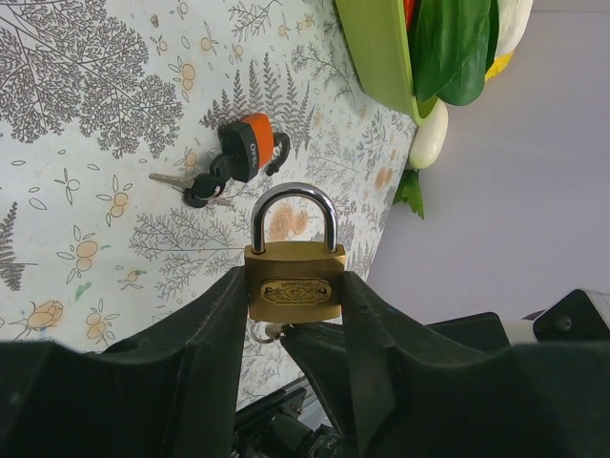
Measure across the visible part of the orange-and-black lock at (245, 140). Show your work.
Actual span ≈ 4.4 cm
Edges: (240, 121), (255, 175)
Span in pixels = √((255 − 240)² + (175 − 121)²) = 56 px
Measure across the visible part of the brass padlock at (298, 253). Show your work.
Actual span ≈ 3.7 cm
Edges: (245, 253), (344, 253)
Span in pixels = 344 − 245 = 99 px
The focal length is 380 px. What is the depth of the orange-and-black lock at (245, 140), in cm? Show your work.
Distance from the camera = focal length × actual span ÷ span in pixels = 380 × 4.4 ÷ 56 = 29.9 cm
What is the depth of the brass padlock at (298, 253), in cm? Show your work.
Distance from the camera = focal length × actual span ÷ span in pixels = 380 × 3.7 ÷ 99 = 14.2 cm
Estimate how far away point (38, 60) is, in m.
0.177
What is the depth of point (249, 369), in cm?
45.0
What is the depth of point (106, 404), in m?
0.044
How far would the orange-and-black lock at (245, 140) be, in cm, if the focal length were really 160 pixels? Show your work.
Distance from the camera = focal length × actual span ÷ span in pixels = 160 × 4.4 ÷ 56 = 12.6 cm
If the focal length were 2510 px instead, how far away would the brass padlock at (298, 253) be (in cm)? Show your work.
Distance from the camera = focal length × actual span ÷ span in pixels = 2510 × 3.7 ÷ 99 = 93.8 cm
